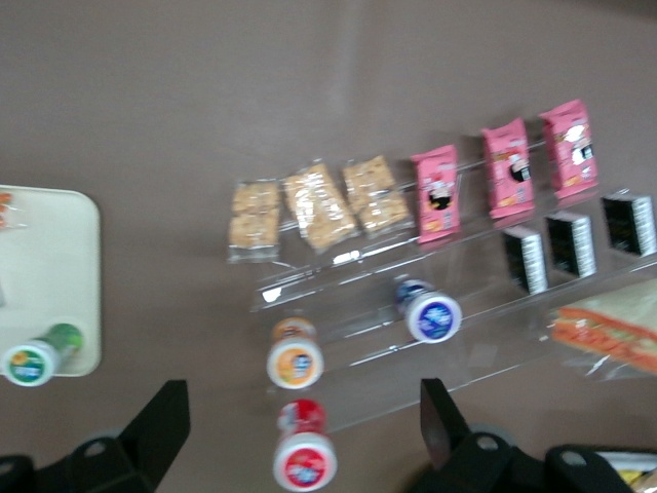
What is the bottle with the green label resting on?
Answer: The white tray
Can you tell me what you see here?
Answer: Your black gripper fingers are above a grey surface with a clear tiered stand of packaged snacks, small bottles and dark boxes, plus a white tray on the left.
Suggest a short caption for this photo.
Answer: Snacks and bottles on a clear stand
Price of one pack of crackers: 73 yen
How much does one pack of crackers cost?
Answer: 73 yen
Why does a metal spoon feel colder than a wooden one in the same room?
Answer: Metal conducts heat away from your hand faster than wood does.
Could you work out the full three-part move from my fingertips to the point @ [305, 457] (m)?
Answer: 0.018 left, 0.177 down, 0.203 forward
